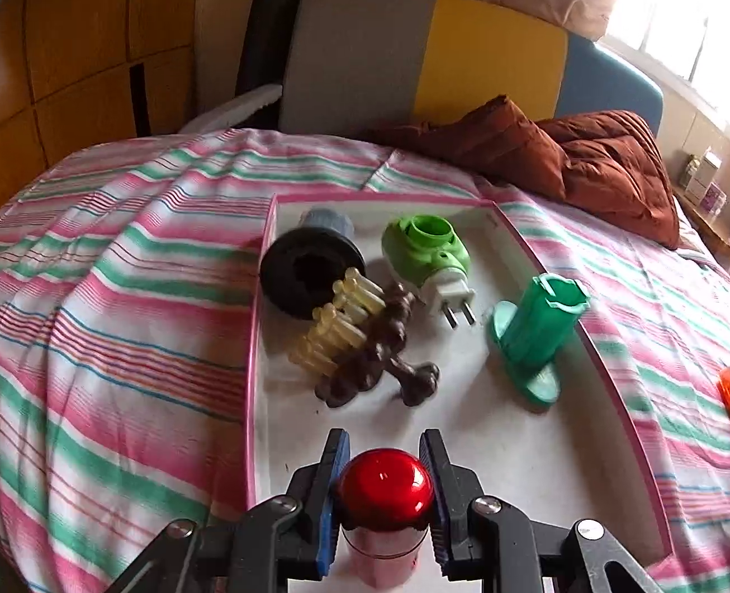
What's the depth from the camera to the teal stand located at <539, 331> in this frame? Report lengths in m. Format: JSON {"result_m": 0.168}
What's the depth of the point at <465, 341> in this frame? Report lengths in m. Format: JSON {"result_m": 0.203}
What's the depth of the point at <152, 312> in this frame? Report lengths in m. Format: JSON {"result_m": 0.207}
